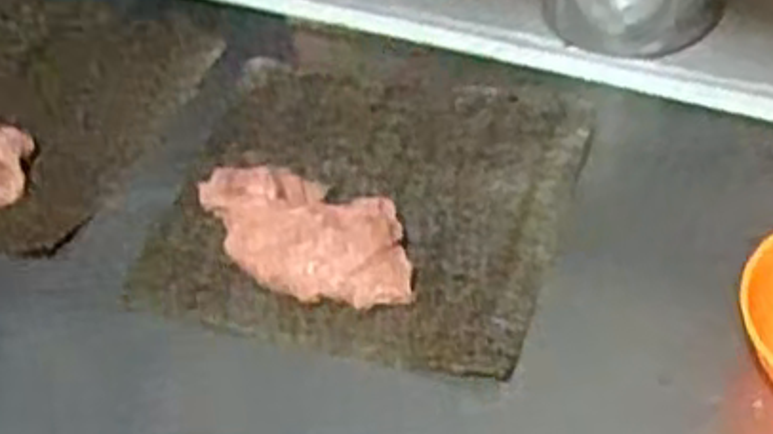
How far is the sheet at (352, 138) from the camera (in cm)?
65.6
